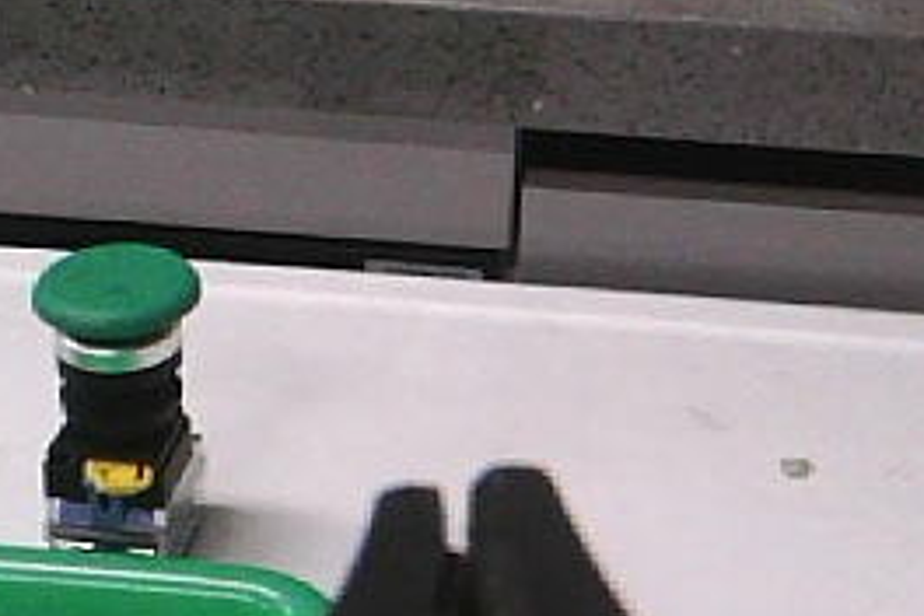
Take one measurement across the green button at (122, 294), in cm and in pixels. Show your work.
True size: about 3.7 cm
Edges: (33, 294), (197, 294)
Size in pixels = 197 - 33 = 164 px
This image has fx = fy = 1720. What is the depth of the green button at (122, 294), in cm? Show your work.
Distance = focal length * true size / size in pixels = 1720 * 3.7 / 164 = 38.8 cm
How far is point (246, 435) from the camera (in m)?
0.479
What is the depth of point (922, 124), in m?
0.516
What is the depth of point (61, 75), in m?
0.542
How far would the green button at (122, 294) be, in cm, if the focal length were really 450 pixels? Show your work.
Distance = focal length * true size / size in pixels = 450 * 3.7 / 164 = 10.2 cm
